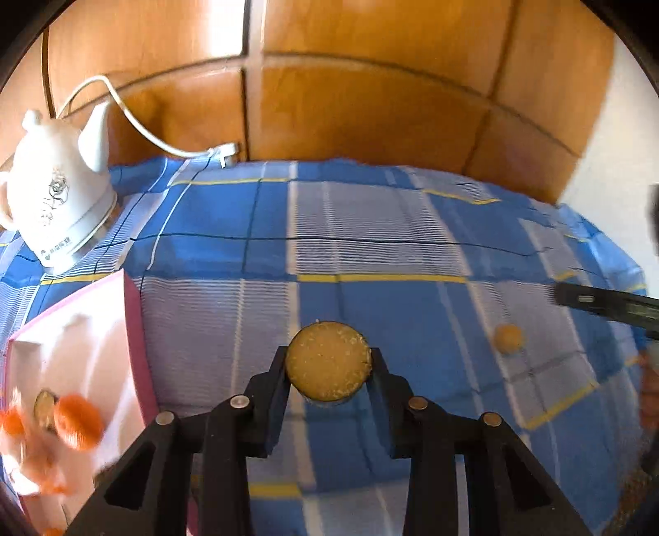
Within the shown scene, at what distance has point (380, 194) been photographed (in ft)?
0.97

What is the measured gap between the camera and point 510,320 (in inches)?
8.05

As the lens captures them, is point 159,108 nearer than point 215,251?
No

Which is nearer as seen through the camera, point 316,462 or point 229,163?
point 316,462

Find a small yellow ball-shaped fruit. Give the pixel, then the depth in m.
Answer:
(509,337), 0.174 m

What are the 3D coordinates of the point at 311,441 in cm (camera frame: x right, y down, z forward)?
(-0.9, 9.1, 13.1)

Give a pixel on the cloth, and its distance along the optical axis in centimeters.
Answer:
(371,231), 25.2 centimeters

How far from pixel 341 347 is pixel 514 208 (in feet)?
1.49

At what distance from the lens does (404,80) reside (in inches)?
10.30

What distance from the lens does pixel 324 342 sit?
106 mm

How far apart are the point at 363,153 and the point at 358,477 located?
0.41 meters

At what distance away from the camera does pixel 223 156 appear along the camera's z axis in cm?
30.0

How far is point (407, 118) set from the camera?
1.030 feet

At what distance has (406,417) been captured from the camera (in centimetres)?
6.9

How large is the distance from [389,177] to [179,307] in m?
0.30

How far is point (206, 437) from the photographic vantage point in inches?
2.17

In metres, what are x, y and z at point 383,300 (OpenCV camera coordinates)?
(0.046, 0.011, 0.202)

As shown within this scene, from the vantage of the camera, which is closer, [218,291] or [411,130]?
[218,291]

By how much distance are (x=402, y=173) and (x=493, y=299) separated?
0.23 meters

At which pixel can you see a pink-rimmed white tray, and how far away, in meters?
(133, 330), 0.133 meters

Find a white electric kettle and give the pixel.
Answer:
[58,206]
